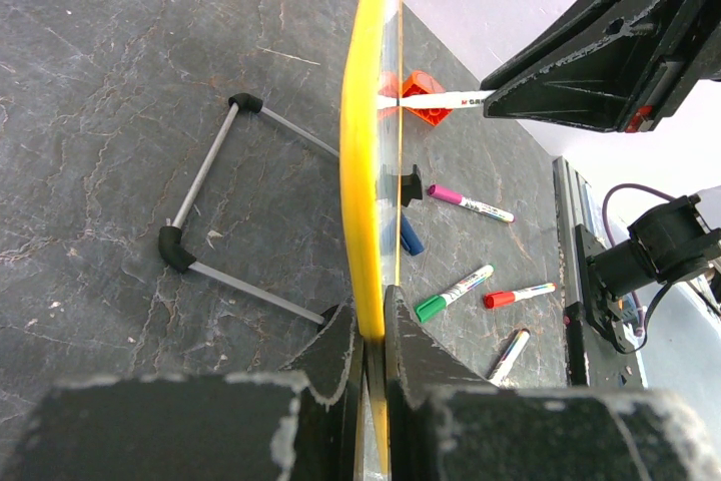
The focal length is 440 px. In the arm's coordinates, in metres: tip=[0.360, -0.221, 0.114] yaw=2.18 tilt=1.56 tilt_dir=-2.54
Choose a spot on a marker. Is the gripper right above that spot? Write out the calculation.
Marker: pixel (439, 301)
Going straight down, the gripper lands at: (255, 390)
Gap right in the picture ≈ 0.131 m
Gap up in the picture ≈ 0.095 m
Picture right, in the arm's axes = (cos(yaw), sin(yaw)) = (cos(2.18), sin(2.18)) = (-0.572, 0.820)
Picture up, in the arm's axes = (-sin(yaw), cos(yaw)) = (-0.820, -0.572)
Move = gap right · picture right + gap up · picture up = 0.131 · (-0.572, 0.820) + 0.095 · (-0.820, -0.572) = (-0.153, 0.053) m
Target = tip + move = (0.360, -0.221) + (-0.153, 0.053) = (0.207, -0.168) m
Distance to move = √((-0.153)² + 0.053²) = 0.162 m
Lined up (within 0.02 m)? 0.162 ≥ 0.02, so no
